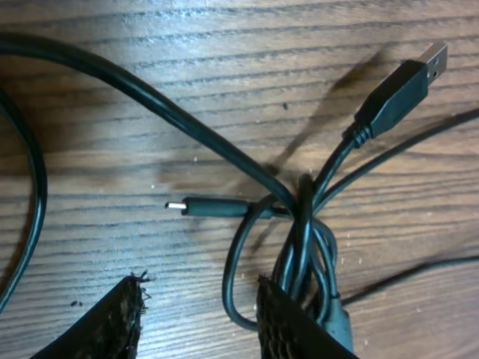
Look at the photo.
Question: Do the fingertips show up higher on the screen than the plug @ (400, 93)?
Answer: no

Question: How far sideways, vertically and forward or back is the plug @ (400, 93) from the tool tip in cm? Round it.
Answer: right by 8 / up by 5 / forward by 5

